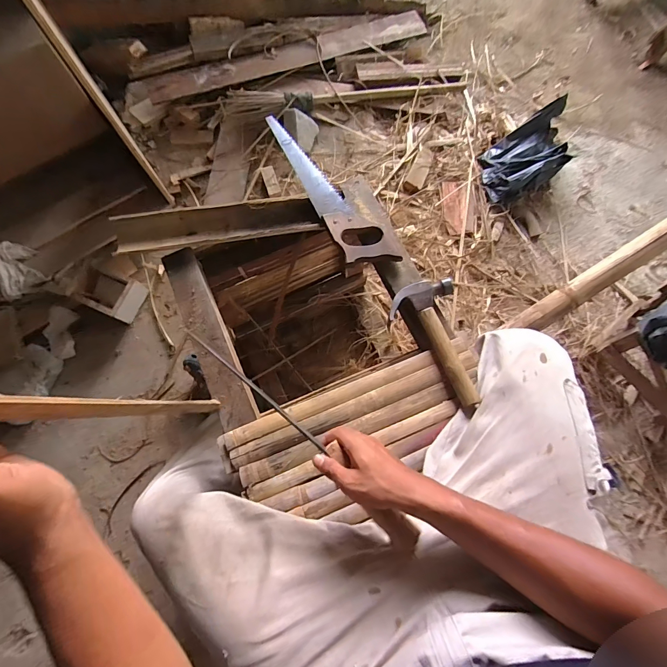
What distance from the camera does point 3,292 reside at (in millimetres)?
1067

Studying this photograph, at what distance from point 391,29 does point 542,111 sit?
63.6cm

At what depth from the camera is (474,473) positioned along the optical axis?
0.467 m

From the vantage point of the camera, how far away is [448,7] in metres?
1.491

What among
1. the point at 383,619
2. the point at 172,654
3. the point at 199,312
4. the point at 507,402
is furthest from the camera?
the point at 199,312

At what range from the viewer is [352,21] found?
1320 mm

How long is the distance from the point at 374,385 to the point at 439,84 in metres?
1.325

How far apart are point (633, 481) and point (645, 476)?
0.114ft

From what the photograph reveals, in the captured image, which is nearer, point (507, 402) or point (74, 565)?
point (74, 565)

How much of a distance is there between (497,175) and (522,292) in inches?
16.33

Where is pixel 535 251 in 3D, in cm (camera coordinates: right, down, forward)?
(67.3, -27.3, 119.2)

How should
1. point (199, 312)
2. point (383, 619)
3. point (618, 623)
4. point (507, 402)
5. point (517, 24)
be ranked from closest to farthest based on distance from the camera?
point (618, 623) < point (383, 619) < point (507, 402) < point (199, 312) < point (517, 24)

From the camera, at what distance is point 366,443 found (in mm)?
428

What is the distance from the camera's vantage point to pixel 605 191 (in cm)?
127.9

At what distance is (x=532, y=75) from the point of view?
55.40 inches

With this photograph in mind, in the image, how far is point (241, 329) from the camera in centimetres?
97.6

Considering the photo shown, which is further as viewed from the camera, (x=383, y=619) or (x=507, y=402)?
(x=507, y=402)

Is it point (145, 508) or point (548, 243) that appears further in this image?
point (548, 243)

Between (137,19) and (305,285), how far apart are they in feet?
3.926

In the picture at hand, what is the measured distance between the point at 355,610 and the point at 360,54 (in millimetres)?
1618

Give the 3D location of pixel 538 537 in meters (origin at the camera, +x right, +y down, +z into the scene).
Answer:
(0.205, 0.203, 0.357)

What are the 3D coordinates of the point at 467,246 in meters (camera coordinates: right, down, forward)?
(0.442, -0.287, 1.182)

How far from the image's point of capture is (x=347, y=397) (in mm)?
567
